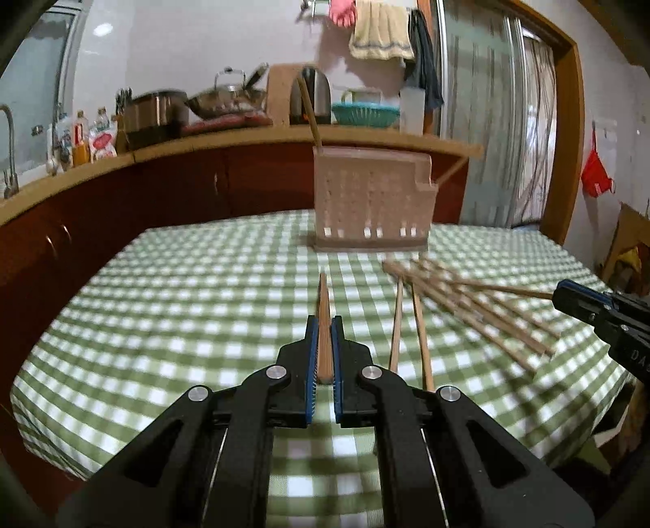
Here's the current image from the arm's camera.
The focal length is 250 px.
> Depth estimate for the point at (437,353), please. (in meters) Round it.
0.20 meters
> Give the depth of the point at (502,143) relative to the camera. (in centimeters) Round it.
127 centimeters
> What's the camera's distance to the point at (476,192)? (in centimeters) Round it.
146 centimeters
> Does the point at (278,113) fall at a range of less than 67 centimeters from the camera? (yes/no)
no
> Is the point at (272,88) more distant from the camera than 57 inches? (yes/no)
no
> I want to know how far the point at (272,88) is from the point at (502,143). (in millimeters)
1507 millimeters
